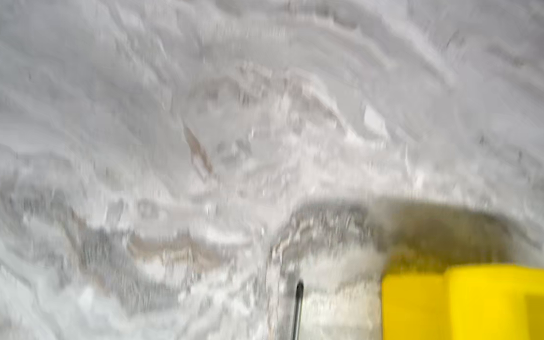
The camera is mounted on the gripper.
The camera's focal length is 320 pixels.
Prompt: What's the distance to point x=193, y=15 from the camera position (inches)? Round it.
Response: Around 12 inches

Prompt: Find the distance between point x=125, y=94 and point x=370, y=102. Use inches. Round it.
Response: Around 10 inches

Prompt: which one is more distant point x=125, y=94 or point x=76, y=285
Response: Point x=125, y=94

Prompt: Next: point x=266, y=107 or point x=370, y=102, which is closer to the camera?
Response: Point x=266, y=107

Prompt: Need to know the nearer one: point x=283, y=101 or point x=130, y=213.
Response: Point x=130, y=213

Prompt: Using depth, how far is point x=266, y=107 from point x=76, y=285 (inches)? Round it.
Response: Around 9 inches

